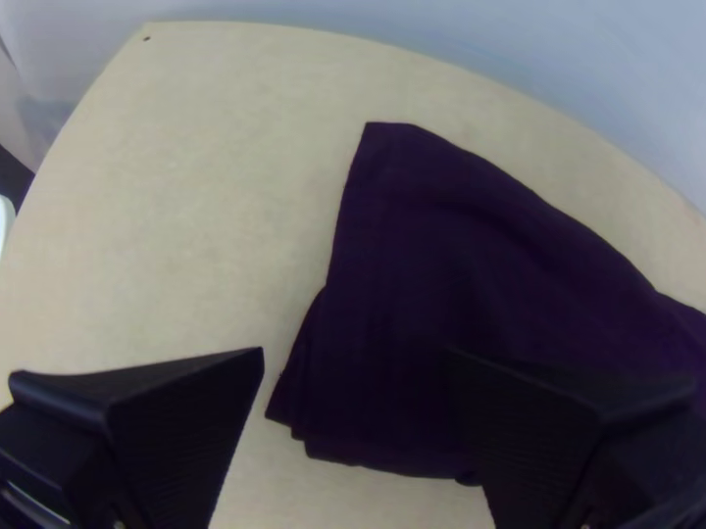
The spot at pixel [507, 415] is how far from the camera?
6.8 centimetres.

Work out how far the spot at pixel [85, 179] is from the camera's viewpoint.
17.2 centimetres.

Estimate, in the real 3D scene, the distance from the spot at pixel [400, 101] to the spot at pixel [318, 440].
20.5 centimetres.

